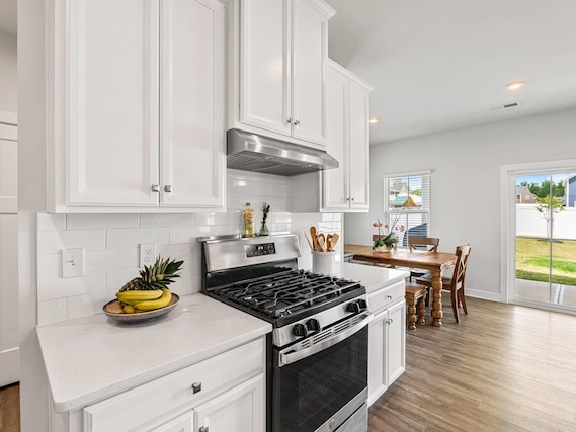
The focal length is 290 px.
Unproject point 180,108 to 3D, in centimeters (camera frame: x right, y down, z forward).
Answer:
(-50, -50, 135)

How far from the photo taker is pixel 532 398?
2.22 meters

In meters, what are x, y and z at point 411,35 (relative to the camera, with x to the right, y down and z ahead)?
(0.98, -1.42, 2.32)

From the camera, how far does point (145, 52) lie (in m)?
1.23

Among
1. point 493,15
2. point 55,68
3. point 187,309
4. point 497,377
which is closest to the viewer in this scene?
point 55,68

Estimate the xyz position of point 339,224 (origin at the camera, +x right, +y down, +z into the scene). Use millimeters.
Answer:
(480, 76, 2733)

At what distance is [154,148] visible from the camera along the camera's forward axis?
4.12ft

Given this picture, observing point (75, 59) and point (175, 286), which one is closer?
point (75, 59)

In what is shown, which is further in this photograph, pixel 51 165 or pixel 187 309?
pixel 187 309

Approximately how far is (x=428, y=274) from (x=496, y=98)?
242 centimetres

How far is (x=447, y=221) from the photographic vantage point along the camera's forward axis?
5.09 m

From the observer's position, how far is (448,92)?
3427mm

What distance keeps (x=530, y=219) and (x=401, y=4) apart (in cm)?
402

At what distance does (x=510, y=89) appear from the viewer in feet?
10.8

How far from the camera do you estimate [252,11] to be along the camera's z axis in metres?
1.53

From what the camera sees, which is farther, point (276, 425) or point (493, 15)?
point (493, 15)

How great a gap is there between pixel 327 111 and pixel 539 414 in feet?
8.48

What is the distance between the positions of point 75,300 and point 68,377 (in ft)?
1.90

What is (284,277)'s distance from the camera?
1.95 m

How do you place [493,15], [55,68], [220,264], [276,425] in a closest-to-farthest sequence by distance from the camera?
[55,68] → [276,425] → [220,264] → [493,15]

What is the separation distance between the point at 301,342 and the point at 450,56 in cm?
277

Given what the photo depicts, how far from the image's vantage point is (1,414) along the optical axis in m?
2.02

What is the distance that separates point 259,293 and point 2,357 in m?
2.35
